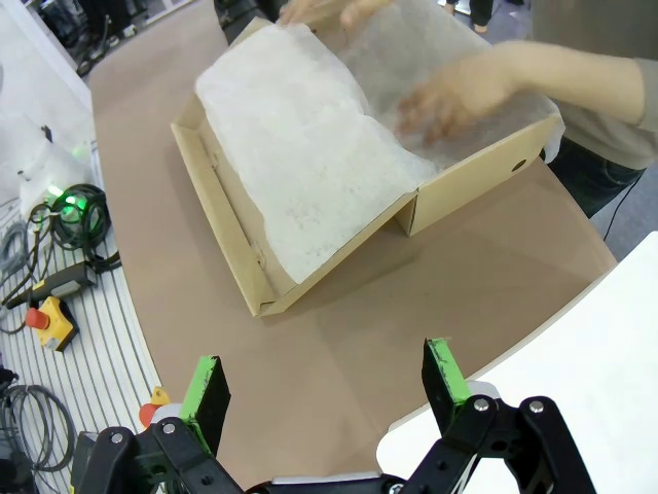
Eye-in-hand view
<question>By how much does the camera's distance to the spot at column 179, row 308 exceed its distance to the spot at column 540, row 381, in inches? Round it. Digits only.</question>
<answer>3</answer>
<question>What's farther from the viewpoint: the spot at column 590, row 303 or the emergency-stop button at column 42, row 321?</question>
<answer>emergency-stop button at column 42, row 321</answer>
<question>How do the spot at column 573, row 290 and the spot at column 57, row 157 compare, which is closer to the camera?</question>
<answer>spot at column 573, row 290</answer>
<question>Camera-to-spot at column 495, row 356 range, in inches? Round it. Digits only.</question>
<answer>15</answer>
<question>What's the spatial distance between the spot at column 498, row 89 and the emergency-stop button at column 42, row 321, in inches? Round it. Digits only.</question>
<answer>31</answer>
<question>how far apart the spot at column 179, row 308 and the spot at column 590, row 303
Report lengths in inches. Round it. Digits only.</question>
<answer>21</answer>
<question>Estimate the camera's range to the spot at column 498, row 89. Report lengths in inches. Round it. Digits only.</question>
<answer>13</answer>
